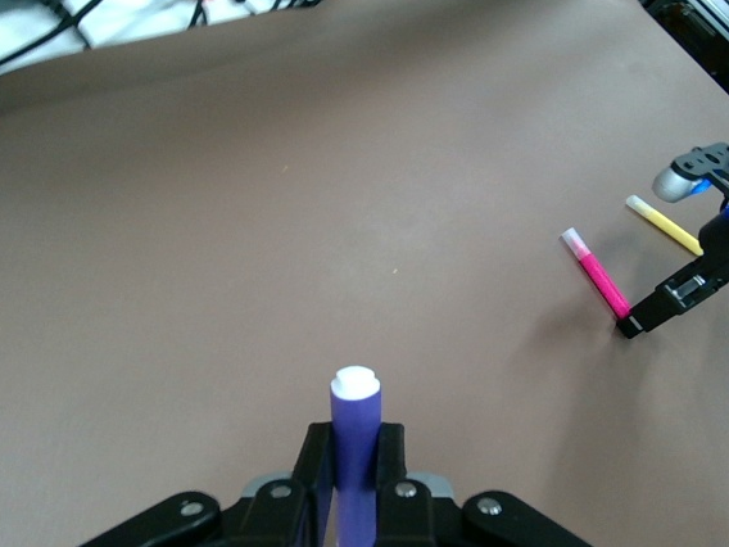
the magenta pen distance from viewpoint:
51.8 centimetres
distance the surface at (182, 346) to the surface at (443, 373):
20.2 centimetres
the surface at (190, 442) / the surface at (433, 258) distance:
25.8 centimetres
